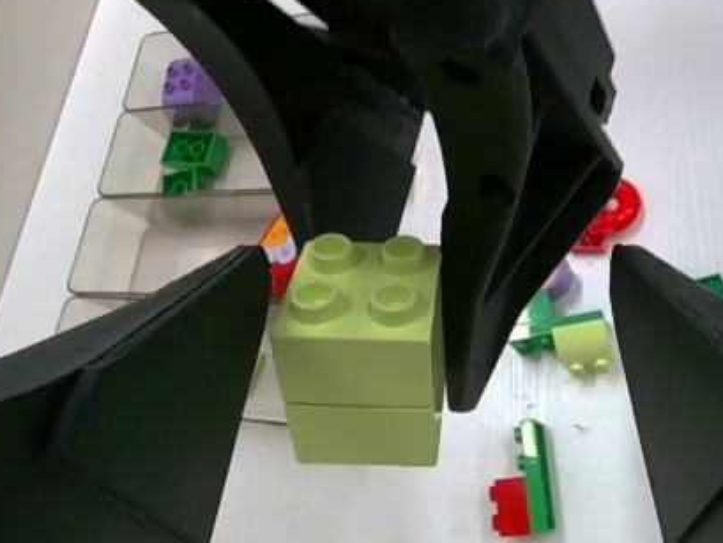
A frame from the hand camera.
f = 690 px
If the arm on the image's right takes whichever of the two is further right, which does it take, the green brick at 356,333 or the red lego at 509,492?
[A] the green brick [B] the red lego
-> [B]
A tool is carried from the green brick at 356,333 straight over to the red lego at 509,492. Does it head left or right in the picture?
[A] left [B] right
-> [B]
Which of the red lego at 509,492 or the green brick at 356,333 would a wiper moving upward from the image's bottom border reach sooner?
[A] the red lego [B] the green brick
-> [A]
If y counts upward from the bottom of the image, does min(y of the green brick at 356,333, y of the red lego at 509,492) equal the y of the green brick at 356,333?
[A] yes [B] no
-> [B]
